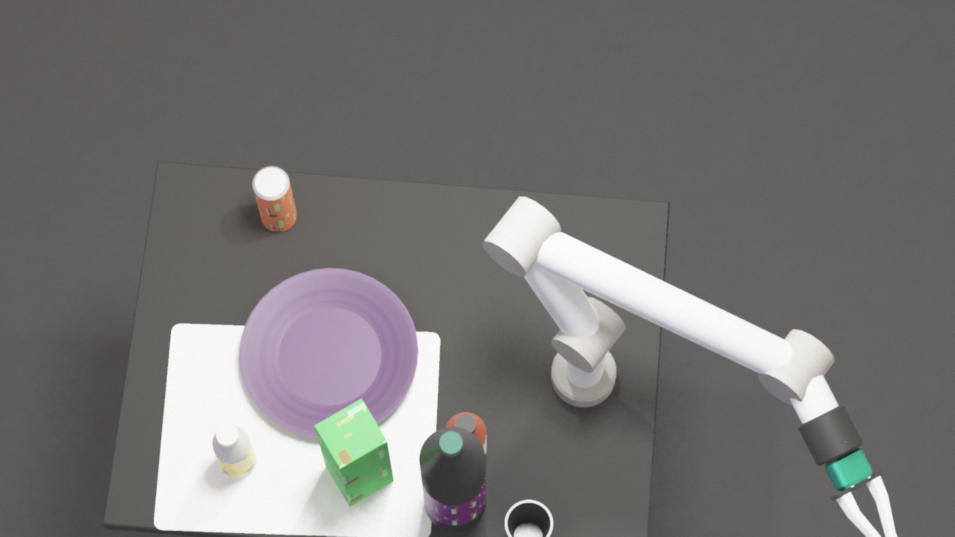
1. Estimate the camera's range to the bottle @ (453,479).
Around 2.90 m
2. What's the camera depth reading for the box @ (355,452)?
Around 2.96 m
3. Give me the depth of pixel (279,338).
Around 3.23 m
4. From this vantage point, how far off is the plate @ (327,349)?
Around 3.22 m
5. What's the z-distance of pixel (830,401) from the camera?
Around 2.94 m
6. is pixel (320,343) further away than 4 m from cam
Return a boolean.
False
